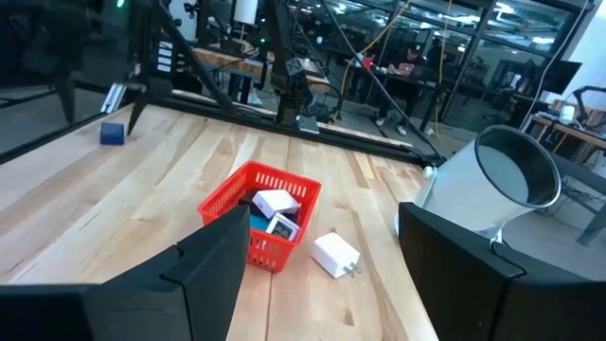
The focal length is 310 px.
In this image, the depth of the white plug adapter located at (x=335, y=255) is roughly 35.4 centimetres.
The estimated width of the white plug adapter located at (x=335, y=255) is 4.1 centimetres.
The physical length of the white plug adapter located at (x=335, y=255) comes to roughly 6.2 centimetres.
